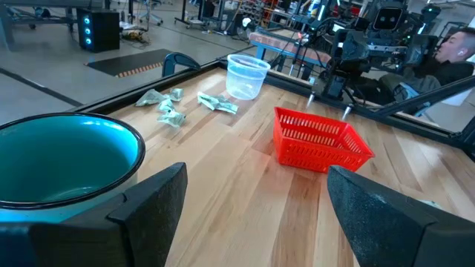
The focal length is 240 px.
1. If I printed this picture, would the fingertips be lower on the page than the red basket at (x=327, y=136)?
yes
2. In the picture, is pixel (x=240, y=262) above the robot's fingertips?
no
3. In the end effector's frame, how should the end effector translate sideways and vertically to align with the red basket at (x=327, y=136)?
right: 16.2 cm / down: 10.7 cm
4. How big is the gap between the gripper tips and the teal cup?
20.7 cm
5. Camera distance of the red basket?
47.2 cm
